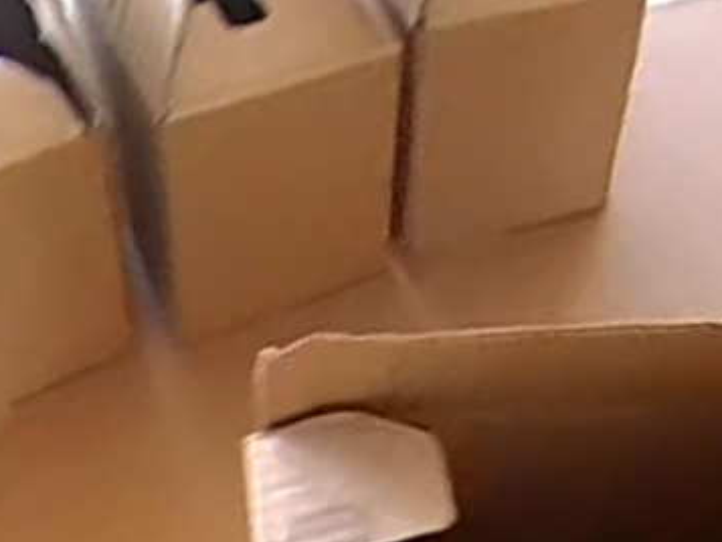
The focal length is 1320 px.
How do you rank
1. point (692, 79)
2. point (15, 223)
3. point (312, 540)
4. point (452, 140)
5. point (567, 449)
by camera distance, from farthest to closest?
point (692, 79)
point (452, 140)
point (15, 223)
point (567, 449)
point (312, 540)

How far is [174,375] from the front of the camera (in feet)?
2.38

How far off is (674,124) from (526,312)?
0.30 metres

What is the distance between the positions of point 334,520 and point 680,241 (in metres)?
0.71

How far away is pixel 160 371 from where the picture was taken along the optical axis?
0.72 meters

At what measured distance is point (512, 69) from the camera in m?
0.70

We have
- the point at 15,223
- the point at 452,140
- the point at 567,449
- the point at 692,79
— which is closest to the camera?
the point at 567,449

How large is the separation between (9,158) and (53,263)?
0.241 ft

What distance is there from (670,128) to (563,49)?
1.125ft

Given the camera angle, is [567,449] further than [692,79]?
No

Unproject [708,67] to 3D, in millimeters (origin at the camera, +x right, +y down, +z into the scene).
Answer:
(250, -148, 990)

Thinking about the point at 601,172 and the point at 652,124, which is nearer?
the point at 601,172

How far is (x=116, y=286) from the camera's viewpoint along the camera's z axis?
66.0cm

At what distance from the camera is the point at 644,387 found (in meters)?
0.45

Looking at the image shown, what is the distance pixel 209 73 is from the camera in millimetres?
638

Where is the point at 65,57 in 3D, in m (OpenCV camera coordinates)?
(-0.130, -0.095, 0.572)

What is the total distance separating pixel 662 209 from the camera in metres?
1.06

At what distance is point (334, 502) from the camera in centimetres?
42.6

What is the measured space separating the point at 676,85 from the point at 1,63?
559 millimetres

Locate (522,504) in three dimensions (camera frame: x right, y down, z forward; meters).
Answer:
(0.062, 0.090, 0.531)

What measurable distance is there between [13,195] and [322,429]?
261 mm

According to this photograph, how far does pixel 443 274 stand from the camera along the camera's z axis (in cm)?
76.4

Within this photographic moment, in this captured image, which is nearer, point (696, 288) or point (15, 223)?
point (15, 223)
